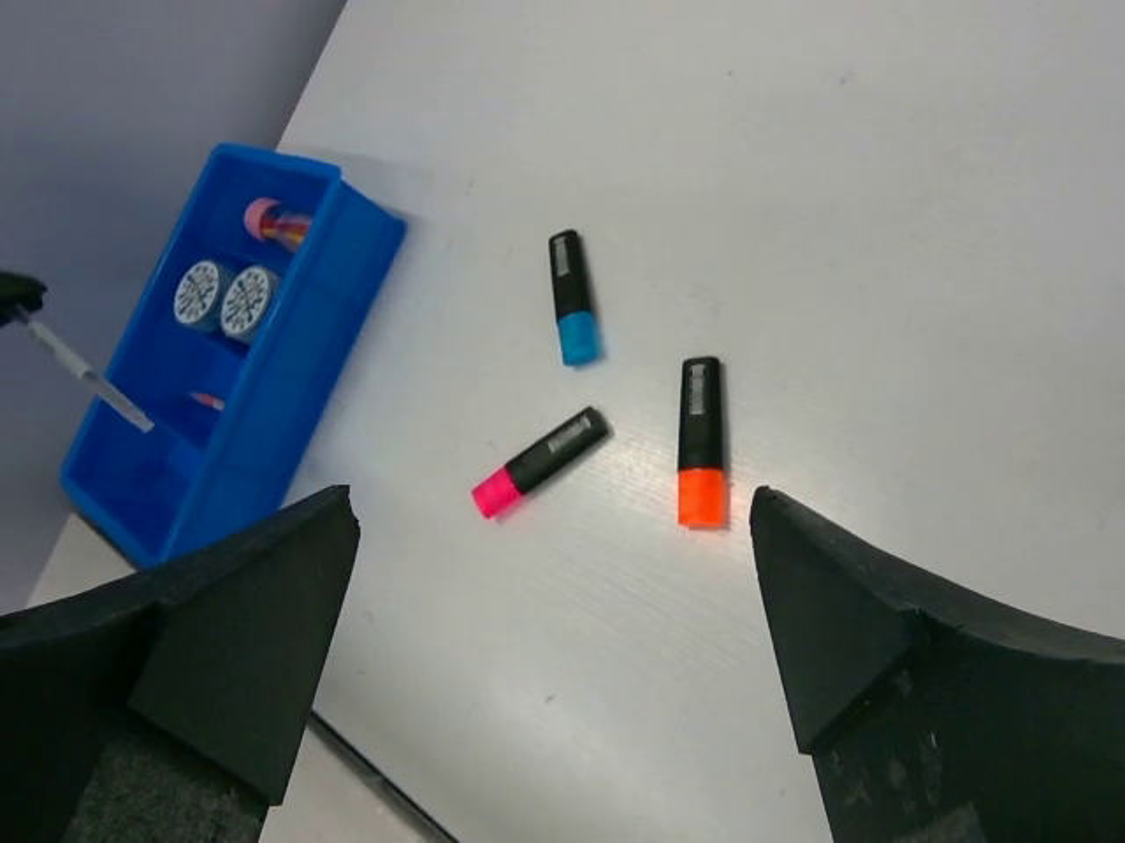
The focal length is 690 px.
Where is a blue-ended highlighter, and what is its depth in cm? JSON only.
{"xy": [575, 320], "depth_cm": 47.6}
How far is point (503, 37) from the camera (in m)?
0.611
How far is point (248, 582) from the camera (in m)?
0.102
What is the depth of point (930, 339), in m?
0.378
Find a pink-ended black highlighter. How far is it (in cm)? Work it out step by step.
Position in the image: (533, 466)
Edges: (478, 505), (603, 417)
Size in the image = √((603 - 478)² + (505 - 417)²) = 153 px
Physical size ≈ 10.6 cm
Distance = focal length · physical size / size in the image = 690 · 10.6 / 153 = 47.8 cm
